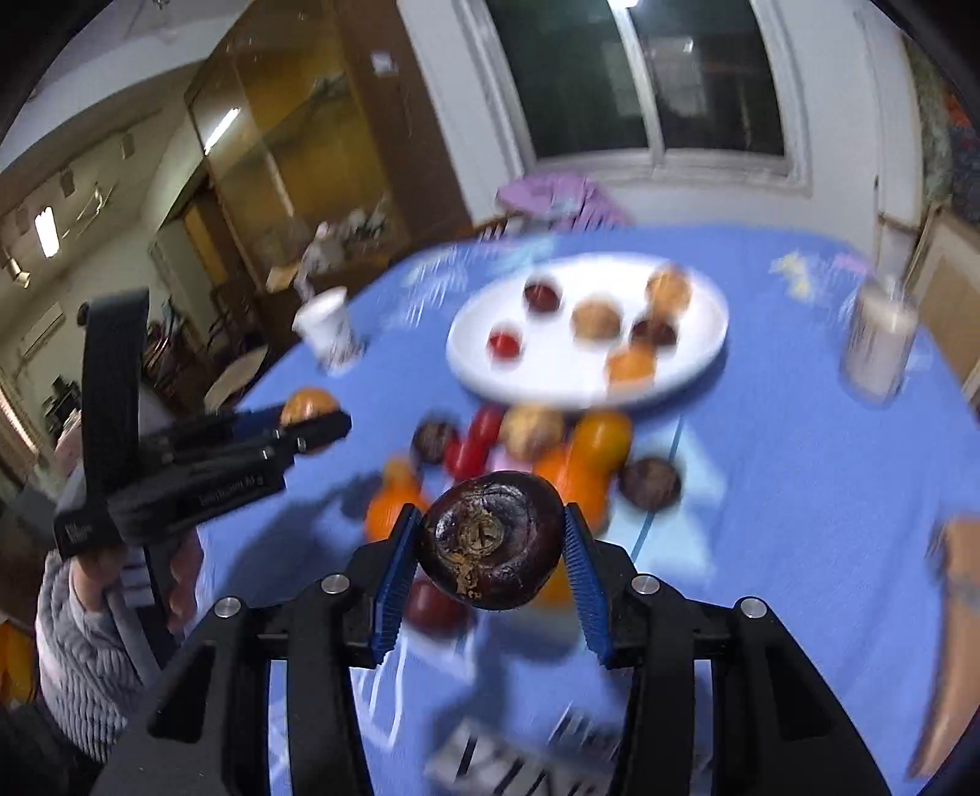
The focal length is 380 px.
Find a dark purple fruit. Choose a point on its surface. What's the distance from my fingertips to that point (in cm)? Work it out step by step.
Where the fingertips would meet: pixel (495, 521), depth: about 12.9 cm
Dark purple fruit: pixel (488, 545), depth: about 10.4 cm
Ahead = object depth - fingertip depth = 10.4 - 12.9 = -2.5 cm
Right of the fingertips: about -0.2 cm
Down from the fingertips: about 0.0 cm
Total distance = sqrt(ahead^2 + right^2 + down^2) = sqrt((-2.5)^2 + (-0.2)^2 + 0.0^2) = 2.5 cm
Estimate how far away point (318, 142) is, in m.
1.067
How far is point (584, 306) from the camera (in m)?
0.315
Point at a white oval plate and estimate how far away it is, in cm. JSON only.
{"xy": [559, 371], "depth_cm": 31.4}
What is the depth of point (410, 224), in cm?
119.9
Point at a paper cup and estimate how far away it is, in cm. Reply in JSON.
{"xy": [321, 321], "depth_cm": 39.7}
